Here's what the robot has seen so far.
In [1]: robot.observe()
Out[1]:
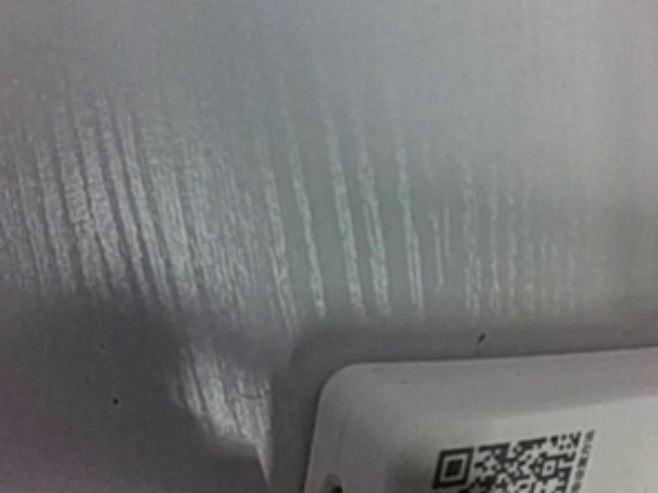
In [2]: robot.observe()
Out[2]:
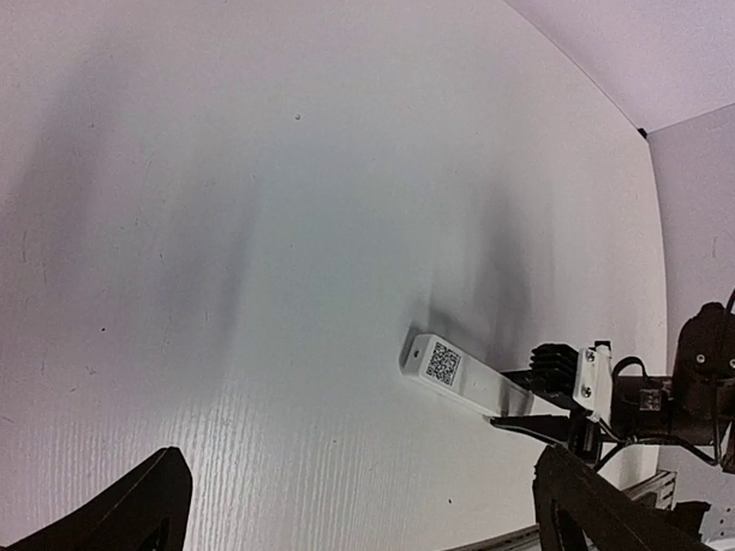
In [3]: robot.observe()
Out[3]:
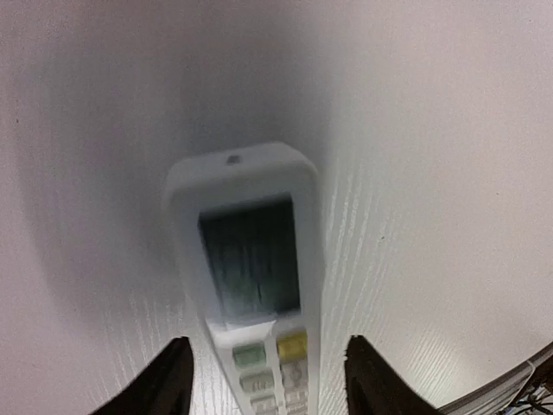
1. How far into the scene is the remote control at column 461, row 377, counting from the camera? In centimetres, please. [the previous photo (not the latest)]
The depth is 31.4 cm.
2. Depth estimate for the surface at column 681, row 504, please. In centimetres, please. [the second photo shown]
It's 43.7 cm away.
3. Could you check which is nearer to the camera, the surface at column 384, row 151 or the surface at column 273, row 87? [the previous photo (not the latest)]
It's the surface at column 273, row 87.
